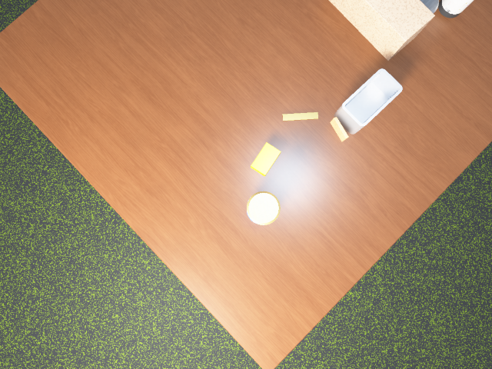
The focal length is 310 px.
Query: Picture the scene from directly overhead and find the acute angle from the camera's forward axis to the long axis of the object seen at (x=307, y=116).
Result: 88°
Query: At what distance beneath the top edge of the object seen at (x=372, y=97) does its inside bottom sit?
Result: 59 mm
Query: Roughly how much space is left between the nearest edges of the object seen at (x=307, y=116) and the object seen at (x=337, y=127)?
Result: 29 mm
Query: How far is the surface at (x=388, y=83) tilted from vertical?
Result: 1°
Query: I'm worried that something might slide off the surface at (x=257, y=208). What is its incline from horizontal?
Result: 0°
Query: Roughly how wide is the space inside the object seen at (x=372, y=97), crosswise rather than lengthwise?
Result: 58 mm
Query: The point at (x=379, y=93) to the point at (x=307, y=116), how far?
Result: 183 mm
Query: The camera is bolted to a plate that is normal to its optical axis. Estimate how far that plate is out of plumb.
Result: 84°
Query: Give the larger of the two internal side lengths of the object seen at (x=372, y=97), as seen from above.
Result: 121 mm
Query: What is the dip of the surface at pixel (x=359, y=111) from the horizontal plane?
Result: 0°
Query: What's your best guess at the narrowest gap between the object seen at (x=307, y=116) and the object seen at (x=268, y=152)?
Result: 70 mm
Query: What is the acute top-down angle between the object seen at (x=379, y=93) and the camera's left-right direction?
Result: 43°
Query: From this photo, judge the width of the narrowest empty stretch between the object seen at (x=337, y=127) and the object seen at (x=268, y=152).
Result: 142 mm
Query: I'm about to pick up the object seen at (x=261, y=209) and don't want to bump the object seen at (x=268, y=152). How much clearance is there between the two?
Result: 45 mm
